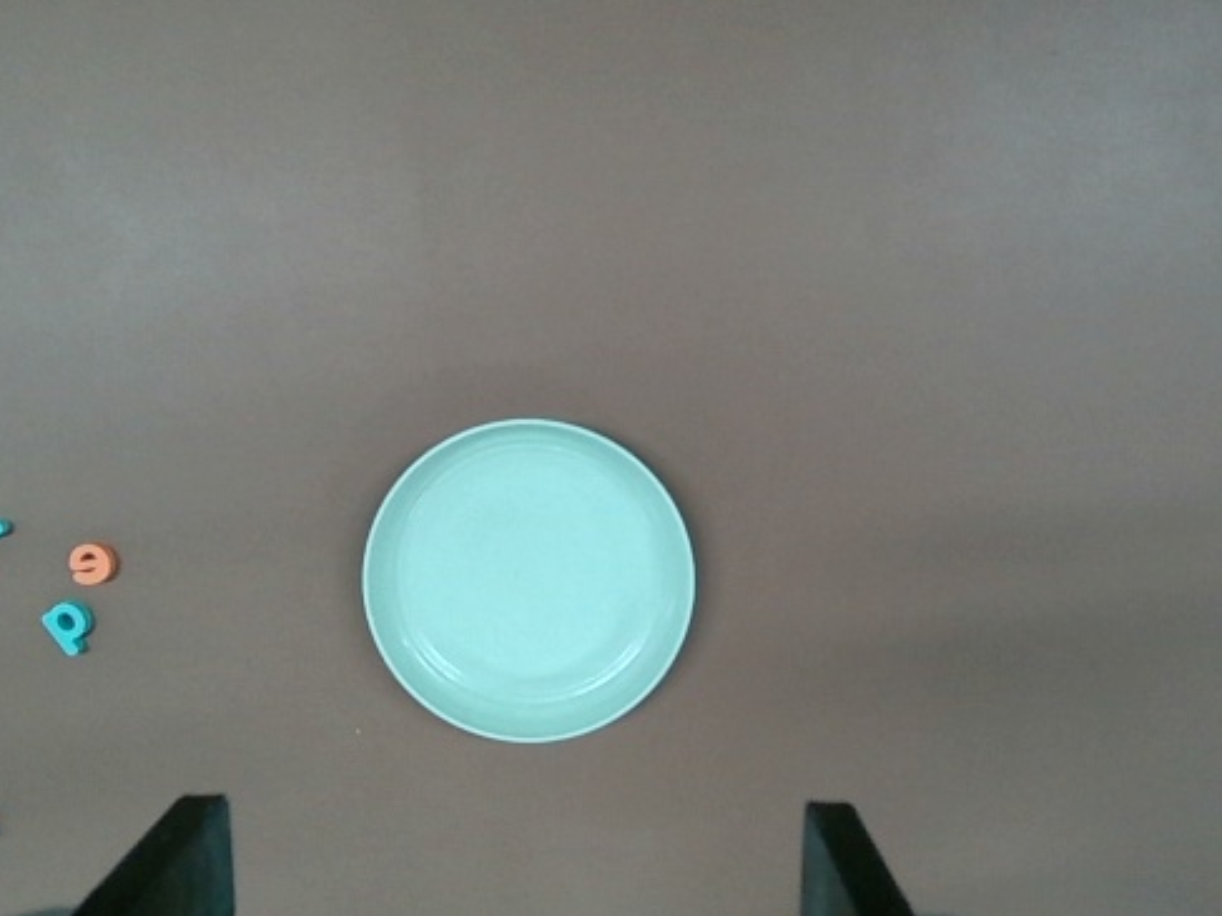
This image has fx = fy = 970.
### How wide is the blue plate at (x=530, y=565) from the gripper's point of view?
7.8 inches

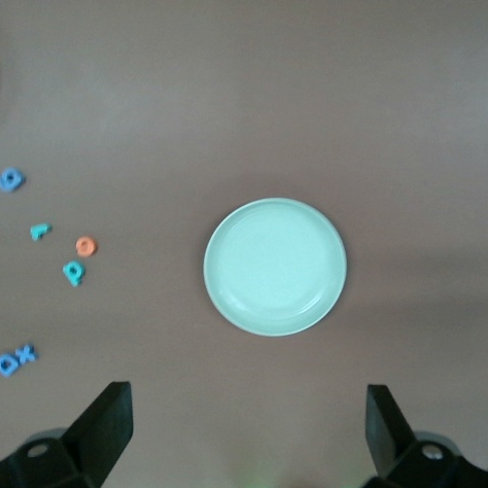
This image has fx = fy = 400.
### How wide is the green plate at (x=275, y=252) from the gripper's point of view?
7.8 inches

